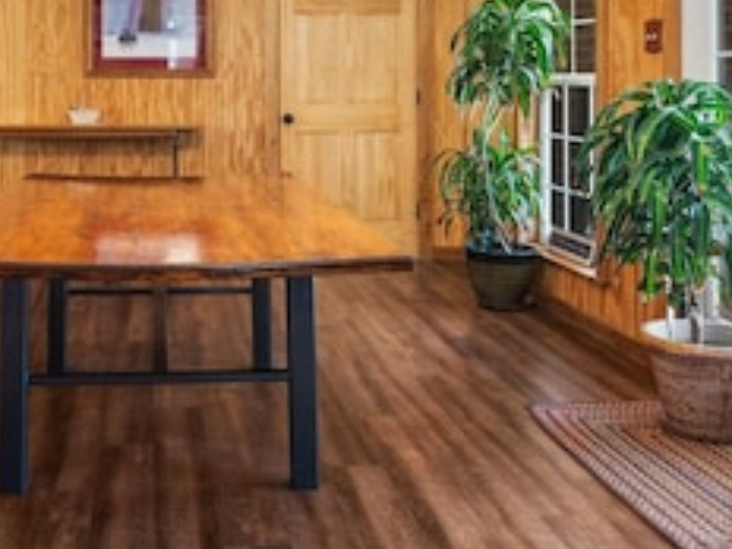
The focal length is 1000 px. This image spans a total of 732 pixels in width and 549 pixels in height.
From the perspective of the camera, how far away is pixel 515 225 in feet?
18.2

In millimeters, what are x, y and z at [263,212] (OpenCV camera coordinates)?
(-322, -192, 3069)

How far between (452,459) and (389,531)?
0.58 metres

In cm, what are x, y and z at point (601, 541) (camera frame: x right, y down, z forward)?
(55, 63, 274)

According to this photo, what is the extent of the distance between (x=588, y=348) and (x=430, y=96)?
7.68 feet

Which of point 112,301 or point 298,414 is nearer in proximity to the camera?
point 298,414

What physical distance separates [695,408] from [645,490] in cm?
50

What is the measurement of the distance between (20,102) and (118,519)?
161 inches

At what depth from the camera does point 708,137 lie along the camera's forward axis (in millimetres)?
3275

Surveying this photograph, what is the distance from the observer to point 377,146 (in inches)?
254

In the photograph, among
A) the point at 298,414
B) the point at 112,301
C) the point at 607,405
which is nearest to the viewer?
the point at 298,414

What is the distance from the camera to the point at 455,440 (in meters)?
3.40

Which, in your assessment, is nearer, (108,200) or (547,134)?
(108,200)

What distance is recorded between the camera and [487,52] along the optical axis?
5022mm

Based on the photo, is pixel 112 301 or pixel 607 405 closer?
pixel 607 405

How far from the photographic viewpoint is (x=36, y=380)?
110 inches

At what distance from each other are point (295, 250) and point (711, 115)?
1.64m

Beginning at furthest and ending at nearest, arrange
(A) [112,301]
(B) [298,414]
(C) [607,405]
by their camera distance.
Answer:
(A) [112,301] > (C) [607,405] > (B) [298,414]

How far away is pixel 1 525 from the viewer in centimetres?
256

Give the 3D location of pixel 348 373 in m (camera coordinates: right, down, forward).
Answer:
(-0.09, 0.37, 4.07)

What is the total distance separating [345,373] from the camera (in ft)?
13.3

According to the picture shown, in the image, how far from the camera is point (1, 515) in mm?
2610

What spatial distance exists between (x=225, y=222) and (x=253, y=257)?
1.84 ft
